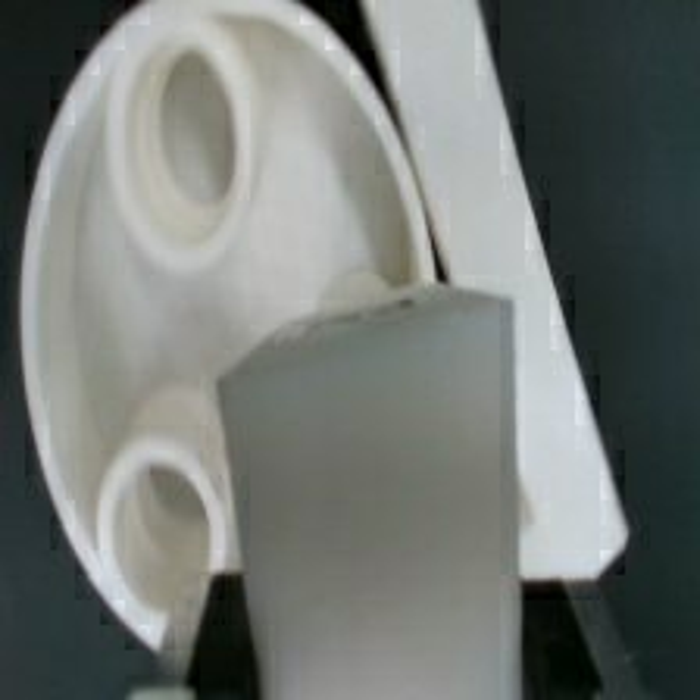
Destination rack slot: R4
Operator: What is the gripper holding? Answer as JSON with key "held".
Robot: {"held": "pale chunky block"}
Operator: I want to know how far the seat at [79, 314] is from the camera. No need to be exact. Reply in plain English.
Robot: 141 millimetres.
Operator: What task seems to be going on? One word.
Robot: Assembly
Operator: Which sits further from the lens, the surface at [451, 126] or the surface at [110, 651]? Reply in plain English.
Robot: The surface at [110, 651] is further.
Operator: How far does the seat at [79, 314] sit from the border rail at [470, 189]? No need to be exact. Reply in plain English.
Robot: Around 109 millimetres.
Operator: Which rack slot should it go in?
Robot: It should go in rack slot R4.
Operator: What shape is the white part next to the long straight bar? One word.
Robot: Round
